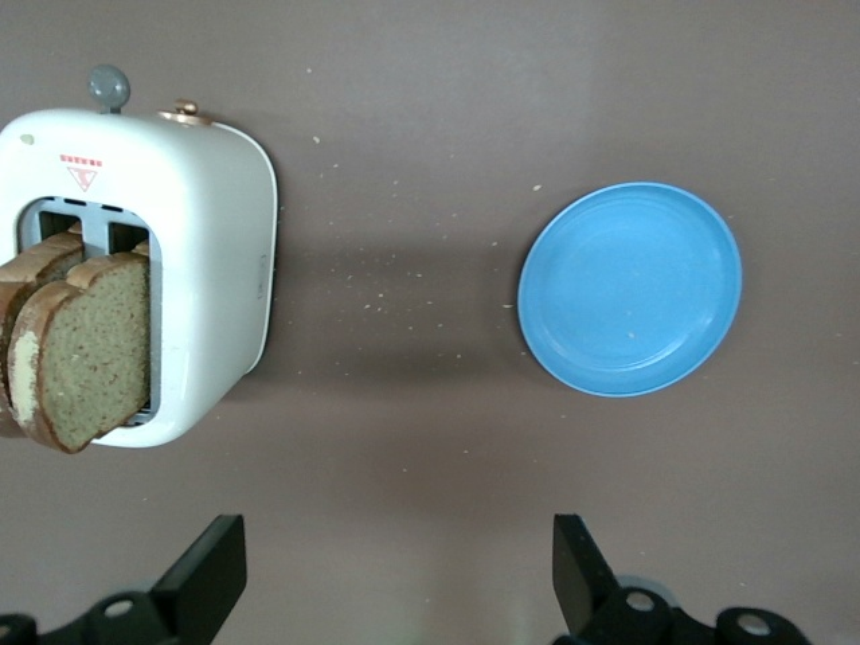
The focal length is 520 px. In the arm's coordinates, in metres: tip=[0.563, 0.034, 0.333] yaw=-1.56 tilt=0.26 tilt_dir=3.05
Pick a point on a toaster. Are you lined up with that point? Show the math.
Toaster: at (178, 180)
Spot straight below the gripper: (432, 270)
Error right in the picture ≈ -0.146 m
Error up in the picture ≈ 0.096 m
Picture right, in the arm's axes = (cos(yaw), sin(yaw)) = (cos(-1.56), sin(-1.56)) = (0.011, -1.000)
Picture up, in the arm's axes = (-sin(yaw), cos(yaw)) = (1.000, 0.011)
Move = error right · picture right + error up · picture up = -0.146 · (0.011, -1.000) + 0.096 · (1.000, 0.011) = (0.094, 0.147) m
Goal = tip + move = (0.563, 0.034) + (0.094, 0.147) = (0.657, 0.181) m
Length of the move = √(0.094² + 0.147²) = 0.174 m
Lined up (within 0.02 m)? 0.174 ≥ 0.02, so no
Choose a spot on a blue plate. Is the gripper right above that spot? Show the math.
Blue plate: at (632, 278)
Spot straight below the gripper: (432, 270)
Error right in the picture ≈ 0.184 m
Error up in the picture ≈ -0.008 m
Picture right, in the arm's axes = (cos(yaw), sin(yaw)) = (cos(-1.56), sin(-1.56)) = (0.011, -1.000)
Picture up, in the arm's axes = (-sin(yaw), cos(yaw)) = (1.000, 0.011)
Move = error right · picture right + error up · picture up = 0.184 · (0.011, -1.000) + (-0.008) · (1.000, 0.011) = (-0.006, -0.184) m
Goal = tip + move = (0.563, 0.034) + (-0.006, -0.184) = (0.557, -0.150) m
Length of the move = √((-0.006)² + (-0.184)²) = 0.184 m
Lined up (within 0.02 m)? 0.184 ≥ 0.02, so no
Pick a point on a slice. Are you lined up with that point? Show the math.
Slice: at (78, 350)
Spot straight below the gripper: (432, 270)
Error right in the picture ≈ -0.191 m
Error up in the picture ≈ 0.009 m (as if seen from straight overhead; perspective puts the point's pixel below the landing spot)
Picture right, in the arm's axes = (cos(yaw), sin(yaw)) = (cos(-1.56), sin(-1.56)) = (0.011, -1.000)
Picture up, in the arm's axes = (-sin(yaw), cos(yaw)) = (1.000, 0.011)
Move = error right · picture right + error up · picture up = -0.191 · (0.011, -1.000) + 0.009 · (1.000, 0.011) = (0.007, 0.191) m
Goal = tip + move = (0.563, 0.034) + (0.007, 0.191) = (0.570, 0.225) m
Length of the move = √(0.007² + 0.191²) = 0.191 m
Lined up (within 0.02 m)? 0.191 ≥ 0.02, so no
